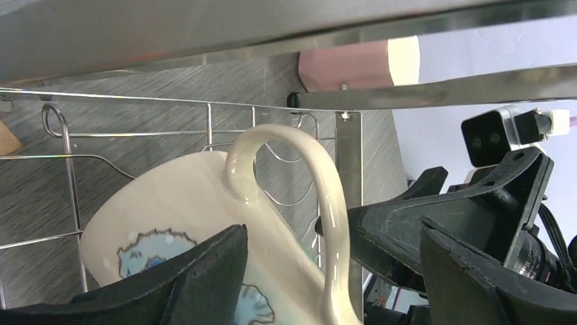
Query: From the camera's view, can you rule out the cream mug at (315, 318) being to the left of the wooden block at (6, 142)?
Result: Yes.
Query: If I push the wooden block at (6, 142) from its right side, will it move toward the centre or away from the centre of the photo?
Result: Away from the centre.
